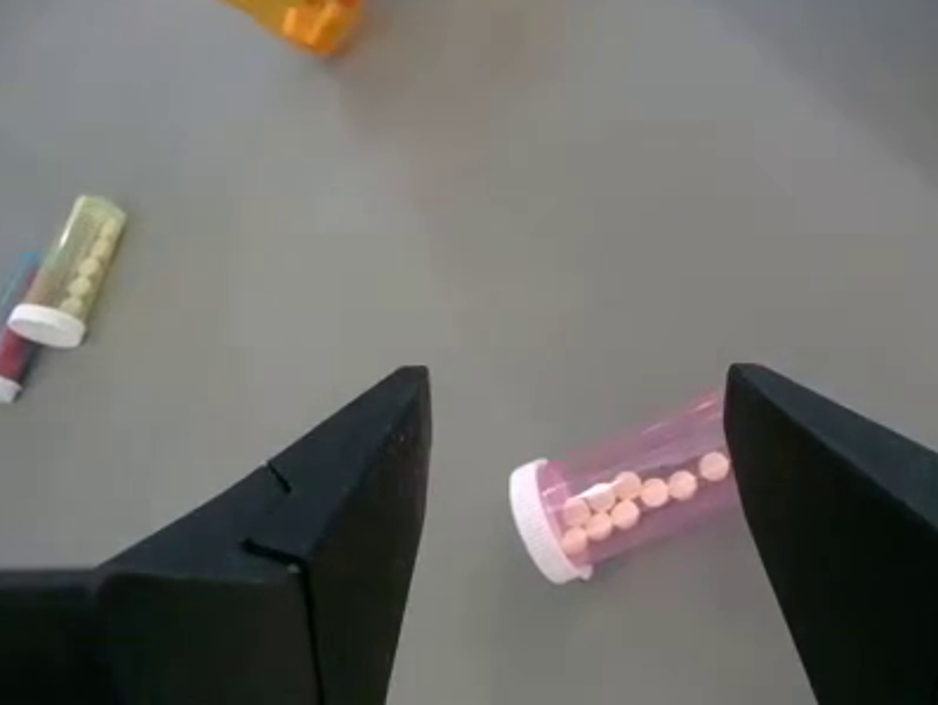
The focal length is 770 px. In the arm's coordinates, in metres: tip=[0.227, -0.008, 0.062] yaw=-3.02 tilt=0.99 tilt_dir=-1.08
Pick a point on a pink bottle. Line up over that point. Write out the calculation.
Pink bottle: pixel (616, 486)
Where the gripper would land: (750, 526)
Offset right in the image ≈ -0.024 m
Offset up in the image ≈ 0.007 m
Image right, in the arm's axes = (cos(yaw), sin(yaw)) = (cos(-3.02), sin(-3.02)) = (-0.993, -0.121)
Image up, in the arm's axes = (-sin(yaw), cos(yaw)) = (0.121, -0.993)
Move = offset right · image right + offset up · image up = -0.024 · (-0.993, -0.121) + 0.007 · (0.121, -0.993) = (0.025, -0.004) m
Target = tip + move = (0.227, -0.008) + (0.025, -0.004) = (0.252, -0.012) m
Length of the move = √(0.025² + (-0.004)²) = 0.025 m
Already lined up (within 0.02 m)? 0.025 ≥ 0.02, so no
